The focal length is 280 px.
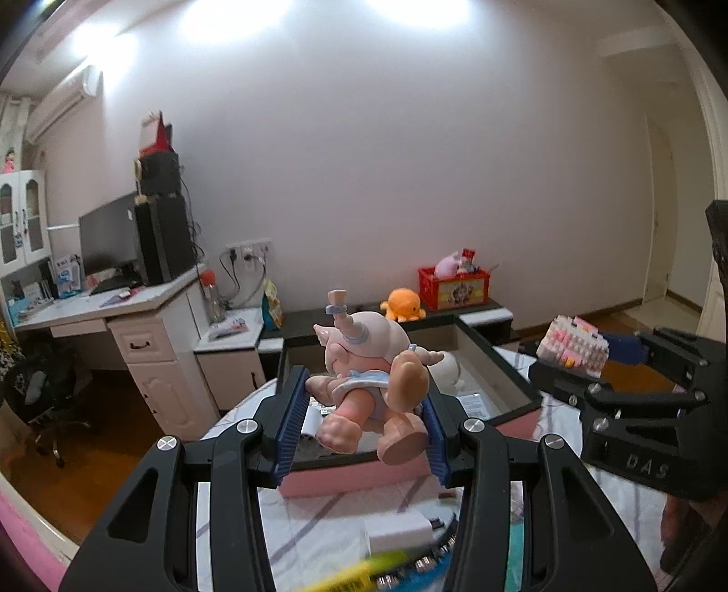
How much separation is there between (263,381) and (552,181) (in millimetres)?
2007

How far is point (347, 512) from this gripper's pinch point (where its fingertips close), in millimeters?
172

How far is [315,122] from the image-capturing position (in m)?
1.140

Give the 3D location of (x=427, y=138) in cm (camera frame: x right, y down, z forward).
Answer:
(35.9, -81.6, 122.2)

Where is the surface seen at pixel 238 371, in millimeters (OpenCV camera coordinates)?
(-508, 306, 1096)

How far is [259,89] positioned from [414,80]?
2.578 feet

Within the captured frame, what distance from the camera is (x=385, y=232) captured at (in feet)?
4.476

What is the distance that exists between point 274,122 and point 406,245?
2.990 feet

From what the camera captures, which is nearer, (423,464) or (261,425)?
(261,425)

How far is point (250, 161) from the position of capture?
116.1cm

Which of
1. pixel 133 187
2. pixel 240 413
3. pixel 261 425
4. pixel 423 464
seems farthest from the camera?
pixel 133 187

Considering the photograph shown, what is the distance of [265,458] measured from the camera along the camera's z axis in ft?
0.219

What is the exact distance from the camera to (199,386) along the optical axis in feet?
3.419

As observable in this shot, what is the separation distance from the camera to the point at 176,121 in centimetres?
101.5

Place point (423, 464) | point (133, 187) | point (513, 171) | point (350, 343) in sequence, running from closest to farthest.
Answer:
point (350, 343) → point (423, 464) → point (133, 187) → point (513, 171)

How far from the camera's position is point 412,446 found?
0.082 meters

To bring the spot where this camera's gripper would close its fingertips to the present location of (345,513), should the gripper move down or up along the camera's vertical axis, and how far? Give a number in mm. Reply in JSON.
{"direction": "down", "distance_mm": 157}

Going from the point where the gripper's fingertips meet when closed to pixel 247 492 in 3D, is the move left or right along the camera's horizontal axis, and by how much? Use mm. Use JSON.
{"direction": "left", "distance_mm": 25}

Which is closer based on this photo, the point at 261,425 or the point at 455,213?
the point at 261,425

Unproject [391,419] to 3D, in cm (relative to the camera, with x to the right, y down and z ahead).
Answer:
(1.1, 4.0, 8.6)

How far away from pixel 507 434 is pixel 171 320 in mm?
1096

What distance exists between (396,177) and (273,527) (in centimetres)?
138.4

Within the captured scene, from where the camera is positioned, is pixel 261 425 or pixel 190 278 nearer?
pixel 261 425

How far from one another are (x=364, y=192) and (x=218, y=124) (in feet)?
2.741

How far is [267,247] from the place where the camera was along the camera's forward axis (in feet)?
4.315

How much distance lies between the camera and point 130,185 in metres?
1.085

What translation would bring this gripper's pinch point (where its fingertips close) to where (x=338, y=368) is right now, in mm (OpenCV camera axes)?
(-7, -8, -23)
